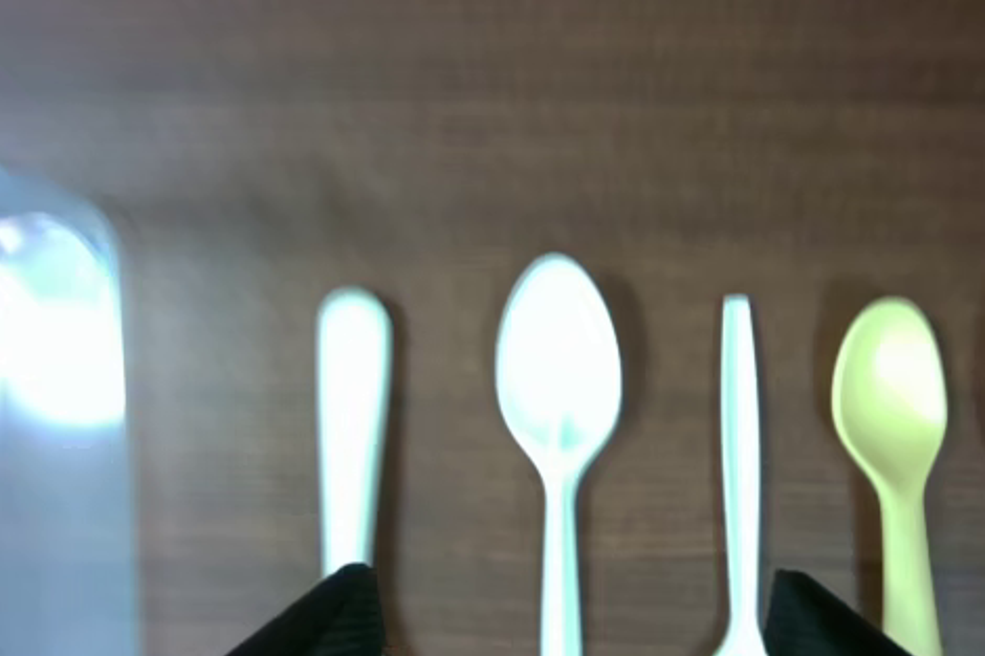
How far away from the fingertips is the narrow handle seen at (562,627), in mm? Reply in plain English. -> The distance from the fingertips to the narrow handle seen at (562,627) is 129 mm.
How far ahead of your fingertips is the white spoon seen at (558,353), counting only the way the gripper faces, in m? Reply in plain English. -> Ignoring sideways offset, the white spoon seen at (558,353) is ahead of the fingertips along the tool axis by 0.120 m.
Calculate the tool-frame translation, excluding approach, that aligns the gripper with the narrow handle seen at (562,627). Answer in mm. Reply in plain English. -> In the gripper's own frame, pointing the fingers straight at the narrow handle seen at (562,627) calls for a shift of 3 mm to the left and 97 mm down.
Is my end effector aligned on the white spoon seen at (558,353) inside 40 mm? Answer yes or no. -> yes
